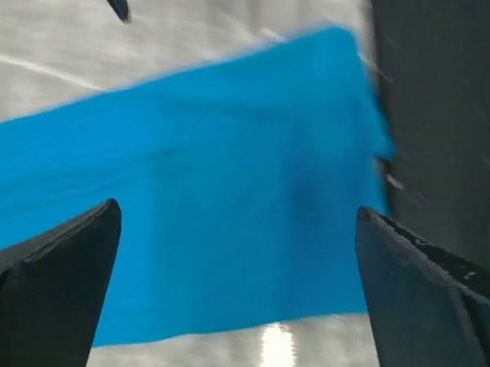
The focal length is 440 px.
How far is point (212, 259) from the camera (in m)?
0.308
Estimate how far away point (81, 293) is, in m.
0.118
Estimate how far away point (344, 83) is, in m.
0.319
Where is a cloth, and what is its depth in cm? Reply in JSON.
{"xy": [236, 164], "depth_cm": 32.3}
